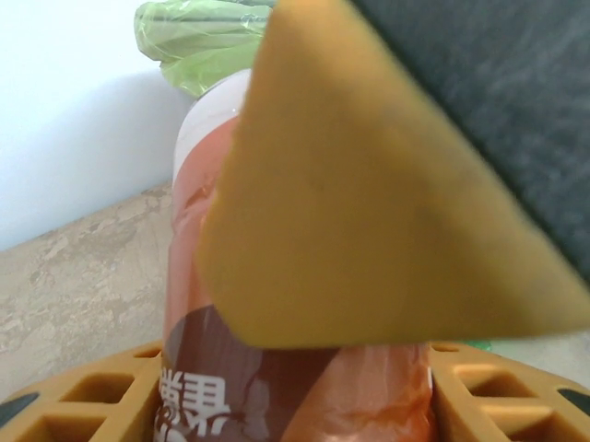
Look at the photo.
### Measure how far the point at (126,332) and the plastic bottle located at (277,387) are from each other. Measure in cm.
40.2

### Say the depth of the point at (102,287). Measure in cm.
45.2

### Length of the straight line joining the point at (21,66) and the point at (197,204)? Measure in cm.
56.7

